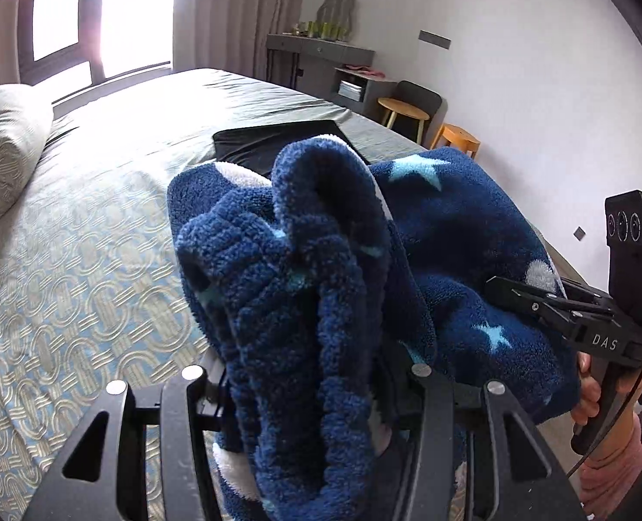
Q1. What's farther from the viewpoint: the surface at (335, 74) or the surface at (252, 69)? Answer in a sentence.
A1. I'd go with the surface at (252, 69).

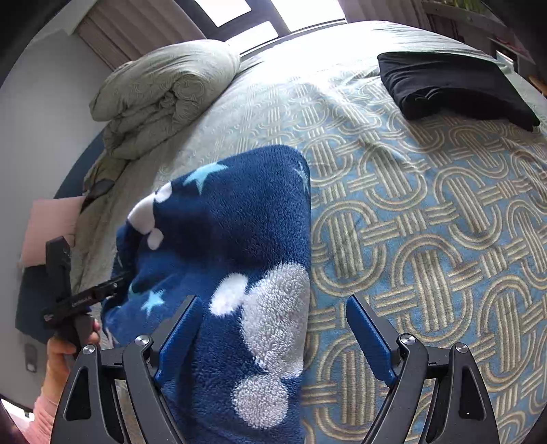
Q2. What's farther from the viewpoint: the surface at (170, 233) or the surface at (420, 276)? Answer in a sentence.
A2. I'd go with the surface at (170, 233).

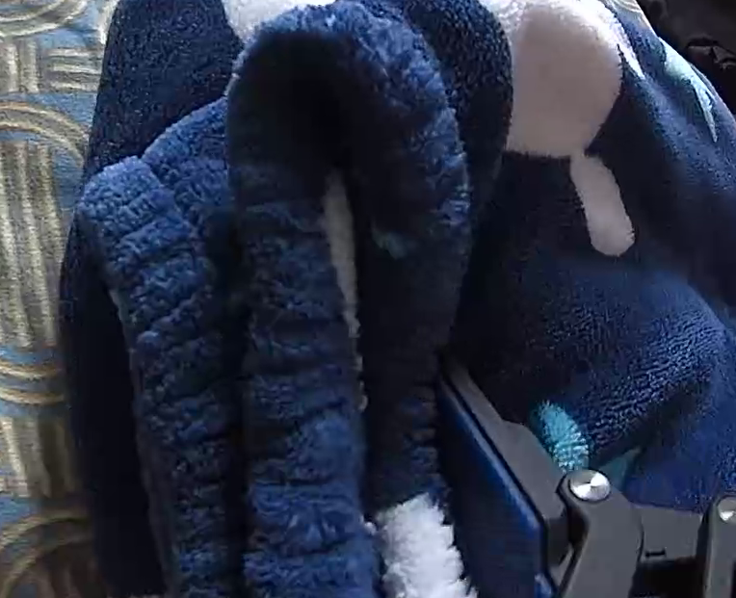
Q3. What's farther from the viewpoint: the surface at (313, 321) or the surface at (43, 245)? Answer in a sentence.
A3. I'd go with the surface at (43, 245).

